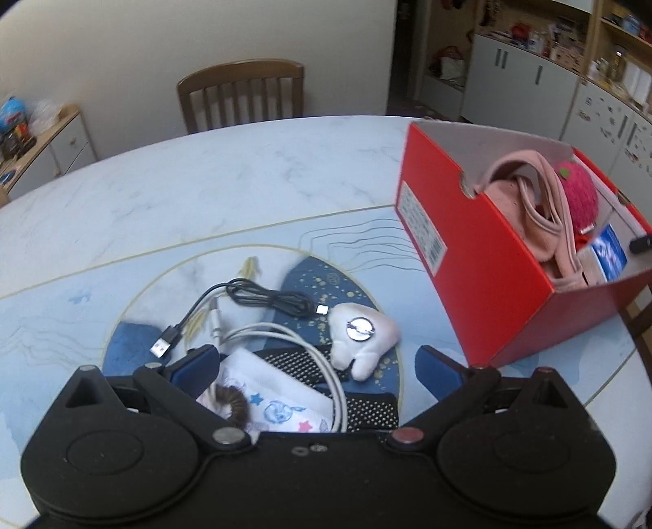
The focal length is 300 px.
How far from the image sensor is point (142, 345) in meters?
0.224

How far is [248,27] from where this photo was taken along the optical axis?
793 mm

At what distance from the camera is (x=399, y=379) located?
0.211 metres

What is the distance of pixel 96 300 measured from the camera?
251mm

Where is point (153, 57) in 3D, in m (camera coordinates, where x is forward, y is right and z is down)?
(0.751, -0.596, -0.790)

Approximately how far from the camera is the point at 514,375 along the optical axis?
207mm

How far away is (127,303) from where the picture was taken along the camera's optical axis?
0.822 feet

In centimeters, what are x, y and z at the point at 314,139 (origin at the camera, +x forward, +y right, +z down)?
(45.2, -0.9, -22.0)

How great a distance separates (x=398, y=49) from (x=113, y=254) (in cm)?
310.3

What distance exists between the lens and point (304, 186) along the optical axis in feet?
1.198

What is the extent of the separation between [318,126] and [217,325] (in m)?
0.401

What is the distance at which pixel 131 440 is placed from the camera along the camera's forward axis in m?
0.050

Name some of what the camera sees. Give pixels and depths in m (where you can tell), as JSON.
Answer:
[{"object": "white cable", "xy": [313, 350]}, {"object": "red cardboard box", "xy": [481, 261], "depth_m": 0.189}, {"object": "metal disc", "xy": [363, 336], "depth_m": 0.207}, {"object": "black USB cable", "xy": [253, 301]}, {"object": "patterned white cloth", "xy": [277, 395], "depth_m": 0.197}, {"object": "brown hair tie", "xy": [230, 401]}]

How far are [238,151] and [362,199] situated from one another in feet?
0.716

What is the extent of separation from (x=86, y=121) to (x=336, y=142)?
109.0 cm

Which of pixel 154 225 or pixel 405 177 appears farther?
pixel 154 225

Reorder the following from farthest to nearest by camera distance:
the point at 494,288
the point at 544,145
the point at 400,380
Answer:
the point at 544,145, the point at 400,380, the point at 494,288

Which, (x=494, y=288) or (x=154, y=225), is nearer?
(x=494, y=288)
